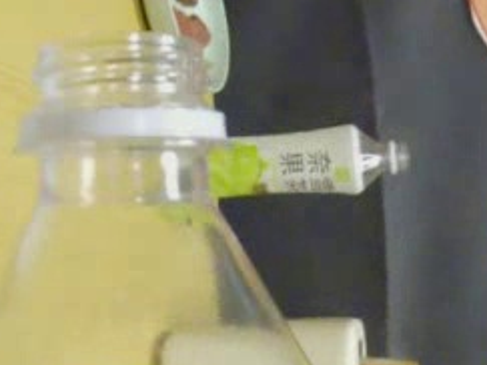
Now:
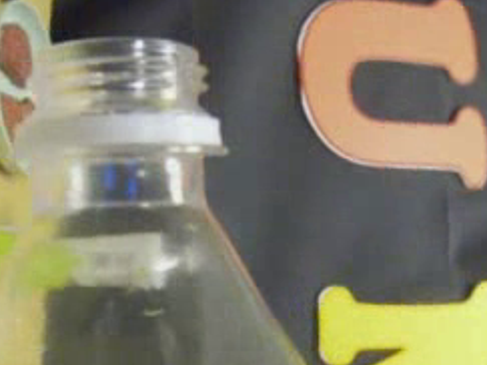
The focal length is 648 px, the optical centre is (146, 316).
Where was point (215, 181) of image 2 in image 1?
[400, 100]
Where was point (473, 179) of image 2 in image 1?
out of view
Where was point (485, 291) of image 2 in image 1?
out of view
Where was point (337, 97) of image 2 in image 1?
out of view
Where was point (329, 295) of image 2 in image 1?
out of view
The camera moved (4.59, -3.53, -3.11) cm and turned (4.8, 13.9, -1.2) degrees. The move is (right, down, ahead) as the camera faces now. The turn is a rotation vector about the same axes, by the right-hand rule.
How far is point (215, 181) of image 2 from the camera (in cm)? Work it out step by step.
Same point in image 1: (400, 100)
Lens distortion: too large to triangulate
Estimated depth ≈ 80.5 cm
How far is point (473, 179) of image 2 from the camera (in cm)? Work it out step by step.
Same point in image 1: out of view, so can't triangulate
Estimated depth ≈ 78.9 cm
